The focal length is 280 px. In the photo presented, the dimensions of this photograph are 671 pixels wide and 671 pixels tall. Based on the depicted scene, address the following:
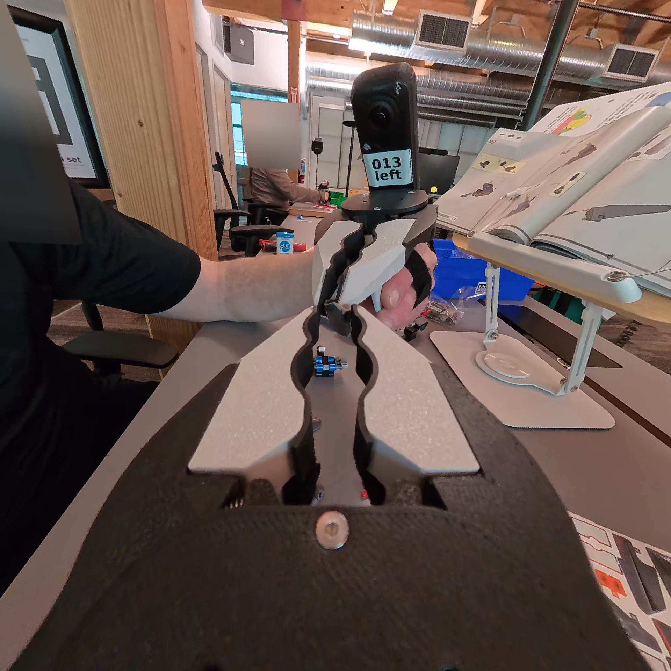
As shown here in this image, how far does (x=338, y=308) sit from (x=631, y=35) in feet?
23.701

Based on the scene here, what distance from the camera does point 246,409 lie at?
77mm

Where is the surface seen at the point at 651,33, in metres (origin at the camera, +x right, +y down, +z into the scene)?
(4.439, -4.238, 3.949)

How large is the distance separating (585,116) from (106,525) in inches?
26.30

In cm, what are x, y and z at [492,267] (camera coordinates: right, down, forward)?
(22.6, -9.8, 40.5)

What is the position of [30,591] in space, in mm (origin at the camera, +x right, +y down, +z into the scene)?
(-181, 152, 167)

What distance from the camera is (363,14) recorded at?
3546mm

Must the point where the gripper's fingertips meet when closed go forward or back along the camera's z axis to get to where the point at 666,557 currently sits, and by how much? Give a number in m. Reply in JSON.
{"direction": "forward", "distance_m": 0.061}

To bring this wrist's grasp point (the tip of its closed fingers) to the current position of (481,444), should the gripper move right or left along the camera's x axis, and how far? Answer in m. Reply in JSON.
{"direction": "right", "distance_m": 0.035}

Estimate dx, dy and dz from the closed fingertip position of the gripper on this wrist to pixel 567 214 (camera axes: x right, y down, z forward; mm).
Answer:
(249, -116, 150)

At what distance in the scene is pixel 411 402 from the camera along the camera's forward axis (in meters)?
0.079

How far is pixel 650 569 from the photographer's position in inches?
8.04

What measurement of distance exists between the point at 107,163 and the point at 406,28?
4.849m

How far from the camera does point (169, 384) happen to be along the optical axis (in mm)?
333

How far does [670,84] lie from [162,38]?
825 millimetres

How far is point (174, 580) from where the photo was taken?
0.043 metres

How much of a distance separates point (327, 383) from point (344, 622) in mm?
323

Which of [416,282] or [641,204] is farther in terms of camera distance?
[641,204]

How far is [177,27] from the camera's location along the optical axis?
586 mm

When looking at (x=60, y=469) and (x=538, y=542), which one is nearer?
(x=538, y=542)

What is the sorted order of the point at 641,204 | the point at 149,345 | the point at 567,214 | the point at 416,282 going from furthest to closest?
the point at 149,345
the point at 567,214
the point at 641,204
the point at 416,282

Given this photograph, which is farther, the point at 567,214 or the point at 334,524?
the point at 567,214

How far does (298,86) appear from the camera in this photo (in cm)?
431.6

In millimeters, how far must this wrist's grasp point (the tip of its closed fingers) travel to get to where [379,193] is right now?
155

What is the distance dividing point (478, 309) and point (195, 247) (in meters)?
0.726

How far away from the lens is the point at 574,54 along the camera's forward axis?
148.54 inches

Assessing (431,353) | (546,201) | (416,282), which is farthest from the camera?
(431,353)
